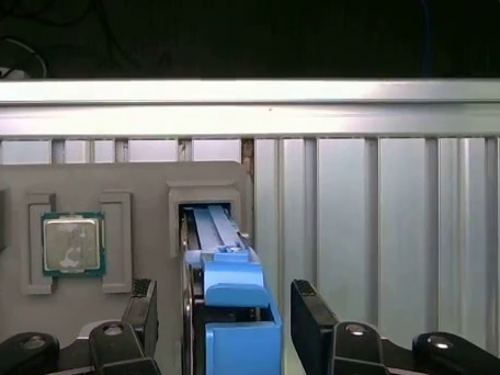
Would a depth camera at this viewpoint give the disk a greater depth reading than the processor?
=> No.
If you set aside whichever of the processor and the disk is farther from the camera, is the disk what remains?
=> Yes.
If the column index for the disk were accidentally copied from the processor, would it be too large or too small, with columns numbered left to right?
=> Too small.
To make the disk's bounding box enclose the processor as well, do you extend it on the right or left side?
=> Left.
